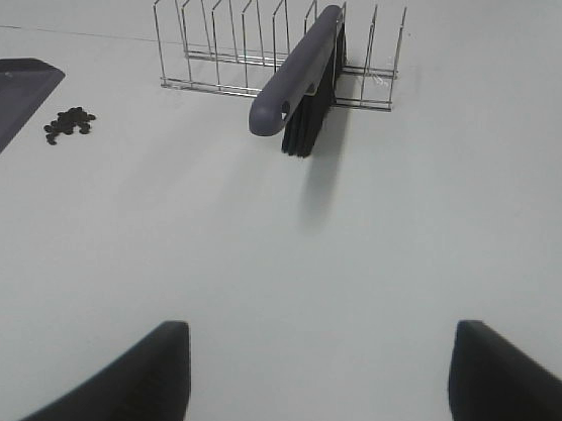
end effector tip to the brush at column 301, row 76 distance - 37.8cm
